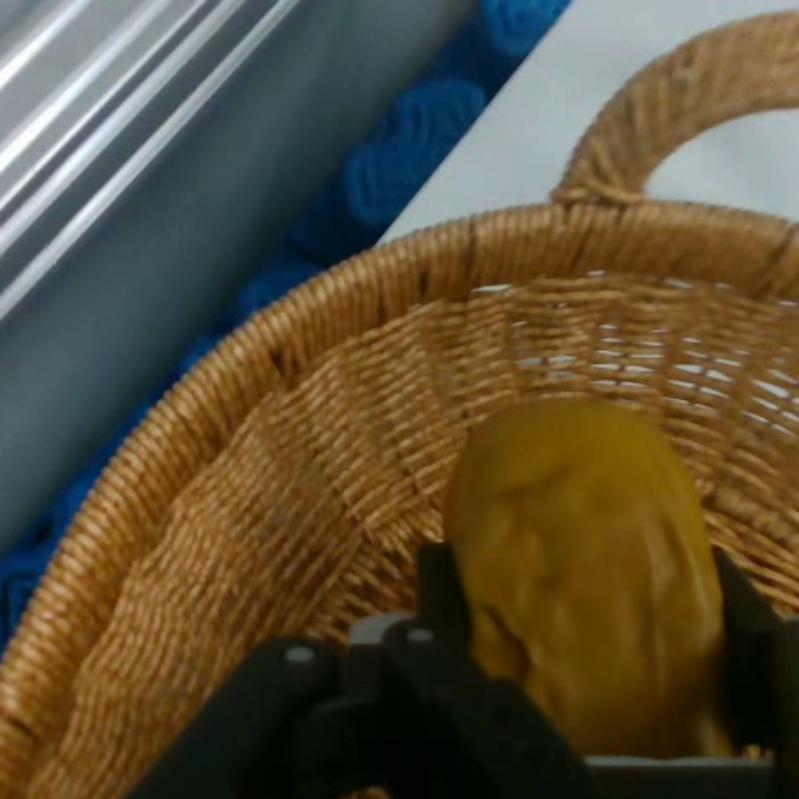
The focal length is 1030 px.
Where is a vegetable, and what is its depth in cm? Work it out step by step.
Pixel: (589, 565)
Endpoints: (464, 589), (717, 571)
Size in the image = sqrt((717 - 464)^2 + (589 - 571)^2) = 254 px
Real size ≈ 3.8 cm
Distance from the camera = focal length * real size / size in the image = 1030 * 3.8 / 254 = 15.4 cm
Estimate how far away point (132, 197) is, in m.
0.495
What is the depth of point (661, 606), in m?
0.152
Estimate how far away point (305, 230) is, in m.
0.593
